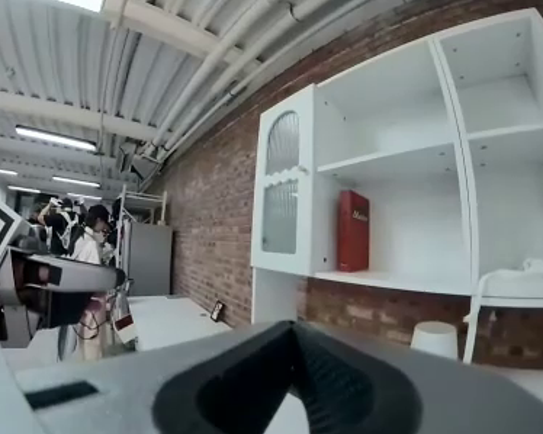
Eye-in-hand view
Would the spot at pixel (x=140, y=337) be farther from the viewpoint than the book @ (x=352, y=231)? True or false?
True.
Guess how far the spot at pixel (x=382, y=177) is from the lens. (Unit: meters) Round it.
0.65 m from the camera.
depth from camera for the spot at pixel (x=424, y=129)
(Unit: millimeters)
I'd say 600 mm.
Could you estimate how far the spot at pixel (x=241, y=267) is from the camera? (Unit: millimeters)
I'd estimate 1458 mm.
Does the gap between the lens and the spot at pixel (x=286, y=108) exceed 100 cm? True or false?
False.
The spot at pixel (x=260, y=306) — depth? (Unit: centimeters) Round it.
Somewhere near 83 cm.
